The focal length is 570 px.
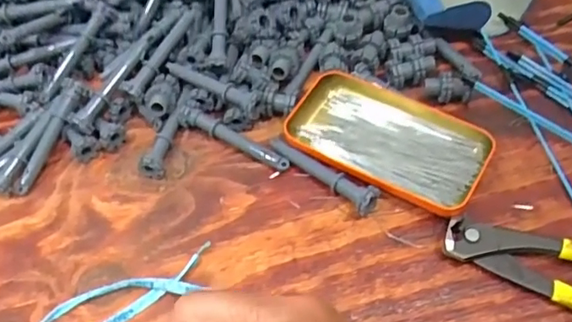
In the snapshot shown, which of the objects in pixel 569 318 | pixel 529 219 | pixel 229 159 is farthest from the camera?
pixel 229 159

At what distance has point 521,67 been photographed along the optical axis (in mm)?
468

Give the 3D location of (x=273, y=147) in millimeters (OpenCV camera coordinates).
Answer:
(-9, -11, 441)

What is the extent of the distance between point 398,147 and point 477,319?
137 mm

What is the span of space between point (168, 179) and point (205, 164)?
31 millimetres

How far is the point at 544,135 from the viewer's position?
1.423ft

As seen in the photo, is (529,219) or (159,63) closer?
(529,219)

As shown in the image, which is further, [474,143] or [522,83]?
[522,83]

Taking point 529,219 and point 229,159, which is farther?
point 229,159

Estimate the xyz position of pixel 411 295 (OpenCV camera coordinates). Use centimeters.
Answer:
(8.2, 8.8, 37.4)

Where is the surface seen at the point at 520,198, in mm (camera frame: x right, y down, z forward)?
(168, 27, 409)

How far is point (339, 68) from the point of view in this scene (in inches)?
18.37

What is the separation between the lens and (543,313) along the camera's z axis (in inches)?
14.18

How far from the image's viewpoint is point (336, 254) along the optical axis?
0.393 m

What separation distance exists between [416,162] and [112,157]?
23.8cm

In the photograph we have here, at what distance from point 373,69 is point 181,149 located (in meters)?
0.169

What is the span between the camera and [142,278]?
39.0 cm

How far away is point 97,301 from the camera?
38.6 cm

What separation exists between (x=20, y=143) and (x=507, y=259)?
0.372 metres

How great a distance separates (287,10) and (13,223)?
275mm

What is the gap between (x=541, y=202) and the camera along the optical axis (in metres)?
0.408

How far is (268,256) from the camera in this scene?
0.397 m

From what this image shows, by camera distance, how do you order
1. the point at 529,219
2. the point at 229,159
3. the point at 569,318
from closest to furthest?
the point at 569,318
the point at 529,219
the point at 229,159
